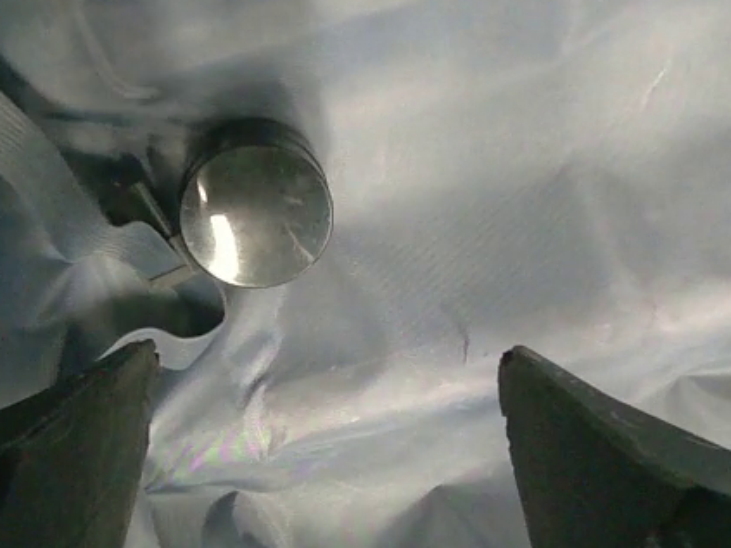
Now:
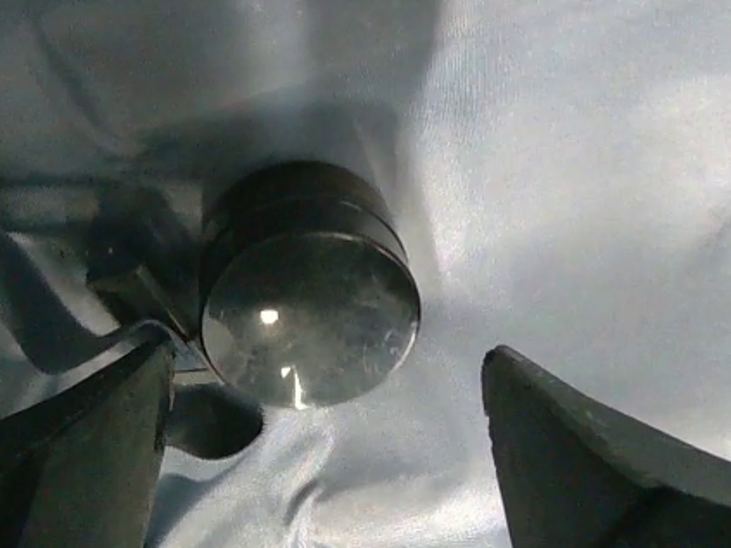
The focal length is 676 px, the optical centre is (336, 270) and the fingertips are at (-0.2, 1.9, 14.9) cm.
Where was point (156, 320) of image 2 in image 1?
[148, 224]
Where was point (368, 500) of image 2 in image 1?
[307, 387]
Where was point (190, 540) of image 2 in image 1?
[170, 420]
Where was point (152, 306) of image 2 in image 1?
[146, 213]
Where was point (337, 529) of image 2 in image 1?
[283, 413]
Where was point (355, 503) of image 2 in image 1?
[297, 390]
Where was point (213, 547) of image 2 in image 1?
[186, 427]
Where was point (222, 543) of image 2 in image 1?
[193, 423]
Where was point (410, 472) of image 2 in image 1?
[339, 364]
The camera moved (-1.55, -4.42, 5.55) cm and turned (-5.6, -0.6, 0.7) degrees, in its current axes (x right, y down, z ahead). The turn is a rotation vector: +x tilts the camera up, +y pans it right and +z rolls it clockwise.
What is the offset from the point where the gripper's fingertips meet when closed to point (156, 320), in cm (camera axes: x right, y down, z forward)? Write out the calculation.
Match in image 1: (148, 224)
Lens distortion: small
Without the rotation = (148, 224) rotated by (5.6, 0.6, -0.7) degrees = (153, 159)
Disparity in y = 159 - 320 = -161 px
Pixels from centre = 159 - 270 = -111 px
Depth = (focal length * move down - pixels from centre * move ahead) / disparity = (676 * (-4.42) - (-111) * 5.55) / (-161) = (-2987.92 - (-616.05)) / (-161) = -2371.87 / (-161) = 14.7 cm
Right of the camera = (x - centre x) * depth / focal length = (156 - 336) * 14.7 / 676 = -3.9 cm
Down from the camera = (y - centre y) * depth / focal length = (320 - 270) * 14.7 / 676 = 1.1 cm
From the fingertips = (right, down, depth) - fingertips = (-3.9, 1.1, 14.7) - (-0.2, 1.9, 14.9) = (-3.7, -0.8, -0.2) cm
Would the fingertips close on that exact spot? maybe
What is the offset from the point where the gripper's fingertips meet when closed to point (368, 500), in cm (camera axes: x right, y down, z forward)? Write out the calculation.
Match in image 1: (307, 387)
Lens distortion: small
Without the rotation = (307, 387) rotated by (5.6, 0.6, -0.7) degrees = (315, 320)
Disparity in y = 320 - 500 = -180 px
Pixels from centre = 320 - 270 = 50 px
Depth = (focal length * move down - pixels from centre * move ahead) / disparity = (676 * (-4.42) - 50 * 5.55) / (-180) = (-2987.92 - 277.5) / (-180) = -3265.42 / (-180) = 18.1 cm
Right of the camera = (x - centre x) * depth / focal length = (368 - 336) * 18.1 / 676 = 0.9 cm
Down from the camera = (y - centre y) * depth / focal length = (500 - 270) * 18.1 / 676 = 6.2 cm
From the fingertips = (right, down, depth) - fingertips = (0.9, 6.2, 18.1) - (-0.2, 1.9, 14.9) = (1.1, 4.3, 3.2) cm
Would the fingertips close on that exact spot? no
